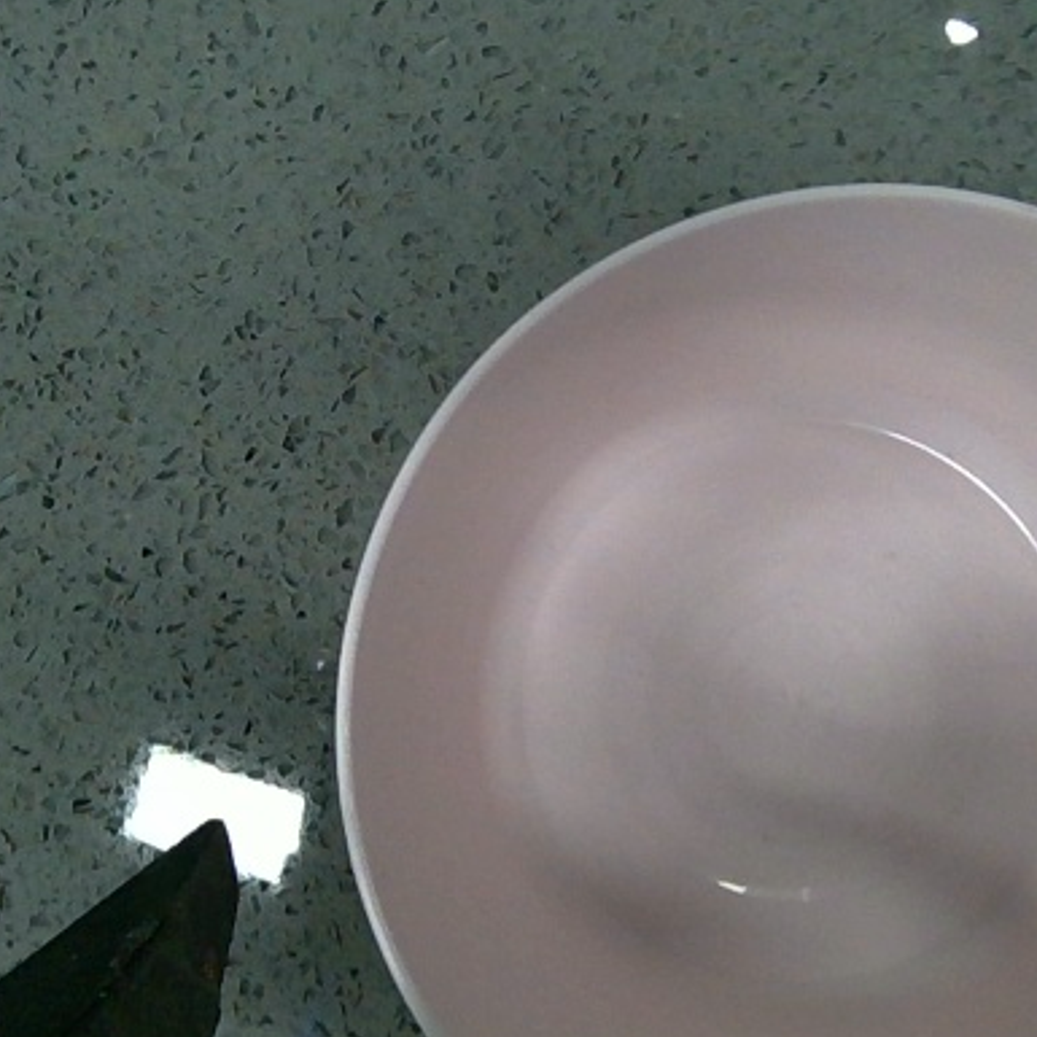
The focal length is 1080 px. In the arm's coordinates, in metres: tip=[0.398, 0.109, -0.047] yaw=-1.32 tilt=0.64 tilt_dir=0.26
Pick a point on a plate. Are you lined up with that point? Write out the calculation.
Plate: at (879, 548)
Spot straight below the gripper: (622, 809)
Gap right in the picture ≈ 0.036 m
Gap up in the picture ≈ 0.037 m
Picture right, in the arm's axes = (cos(yaw), sin(yaw)) = (cos(-1.32), sin(-1.32)) = (0.248, -0.969)
Picture up, in the arm's axes = (-sin(yaw), cos(yaw)) = (0.969, 0.248)
Move = gap right × picture right + gap up × picture up = 0.036 × (0.248, -0.969) + 0.037 × (0.969, 0.248) = (0.045, -0.026) m
Goal = tip + move = (0.398, 0.109) + (0.045, -0.026) = (0.443, 0.083) m
Distance to move = √(0.045² + (-0.026)²) = 0.052 m
Lined up (within 0.02 m)? 0.052 ≥ 0.02, so no
